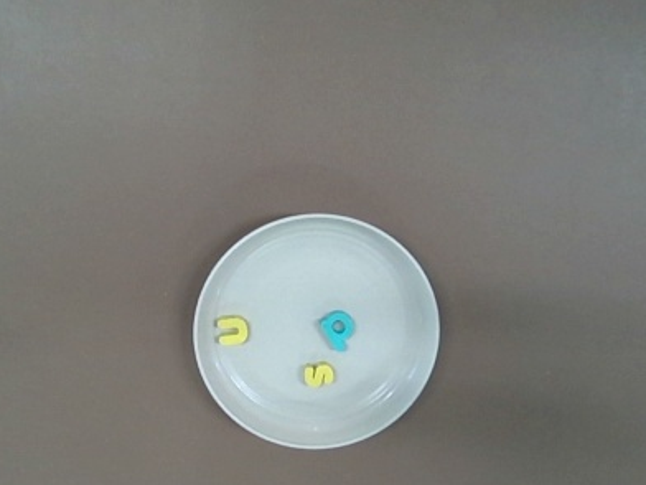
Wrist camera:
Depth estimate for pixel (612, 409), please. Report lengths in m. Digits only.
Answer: 0.566
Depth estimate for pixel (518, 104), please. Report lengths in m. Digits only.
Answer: 0.519
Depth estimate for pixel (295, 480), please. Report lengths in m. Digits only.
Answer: 0.558
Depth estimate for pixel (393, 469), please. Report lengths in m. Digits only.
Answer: 0.562
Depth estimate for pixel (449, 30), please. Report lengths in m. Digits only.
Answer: 0.506
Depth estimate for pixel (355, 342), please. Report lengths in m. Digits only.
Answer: 0.535
